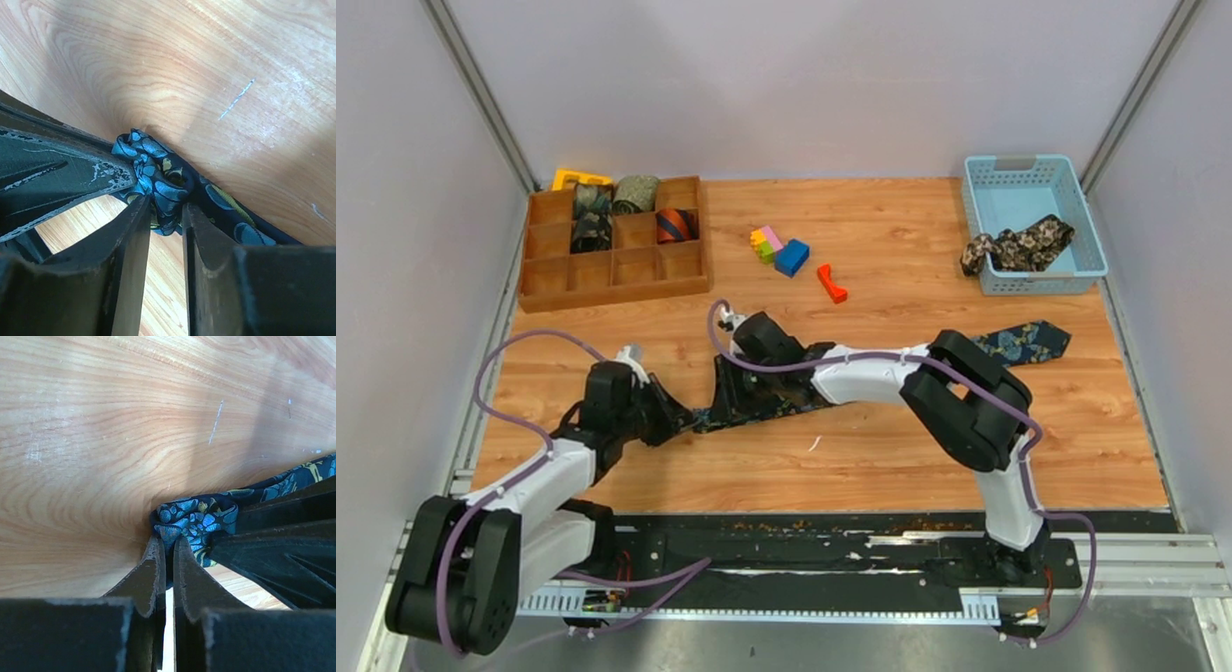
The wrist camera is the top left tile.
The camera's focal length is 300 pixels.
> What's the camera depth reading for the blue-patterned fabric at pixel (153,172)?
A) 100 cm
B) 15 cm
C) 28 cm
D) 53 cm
B
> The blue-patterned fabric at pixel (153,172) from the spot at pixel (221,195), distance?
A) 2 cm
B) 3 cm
B
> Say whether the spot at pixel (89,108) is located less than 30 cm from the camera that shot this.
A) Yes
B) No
A
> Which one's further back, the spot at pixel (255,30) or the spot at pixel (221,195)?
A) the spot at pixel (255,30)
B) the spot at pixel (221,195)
B
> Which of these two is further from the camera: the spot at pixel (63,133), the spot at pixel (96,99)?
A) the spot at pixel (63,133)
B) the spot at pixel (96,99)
B
